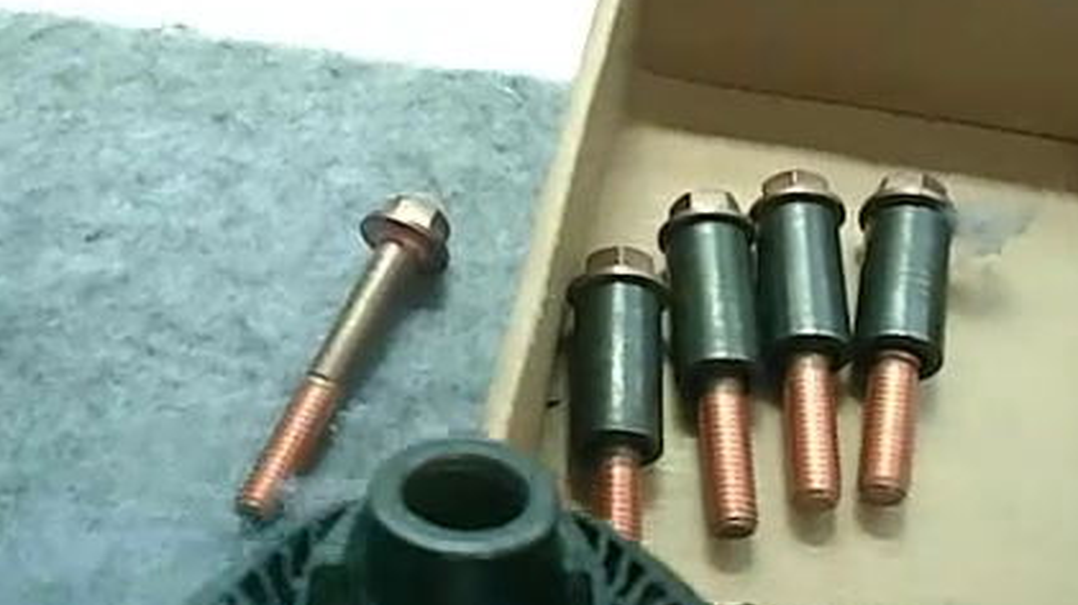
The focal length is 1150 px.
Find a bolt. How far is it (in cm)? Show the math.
Position in the image: (405, 232)
Endpoints: (261, 449), (434, 201)
Size in pixels = sqrt((434 - 261)^2 + (449 - 201)^2) = 302 px
Real size: about 6.3 cm
Distance from the camera = focal length * real size / size in pixels = 1150 * 6.3 / 302 = 24.0 cm
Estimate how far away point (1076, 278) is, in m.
0.26
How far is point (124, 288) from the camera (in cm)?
25.0
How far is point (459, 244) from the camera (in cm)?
25.8
